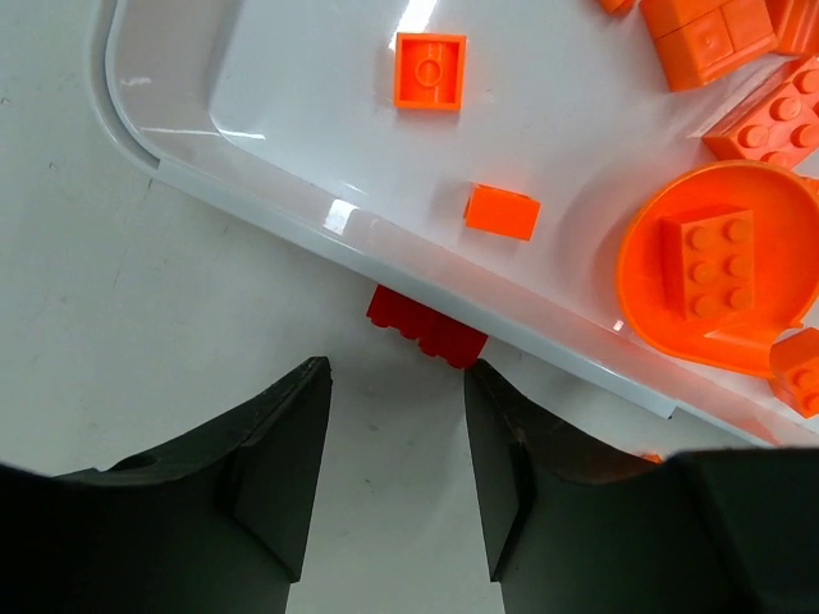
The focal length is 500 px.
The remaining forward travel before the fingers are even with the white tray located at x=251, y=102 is 4.2cm.
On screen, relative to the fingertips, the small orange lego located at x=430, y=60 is higher.
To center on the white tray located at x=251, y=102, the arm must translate left.
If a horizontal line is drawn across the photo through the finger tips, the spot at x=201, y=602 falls below it.
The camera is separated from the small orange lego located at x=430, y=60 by 11.4cm.
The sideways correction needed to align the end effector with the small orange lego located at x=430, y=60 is 1.0cm to the right.
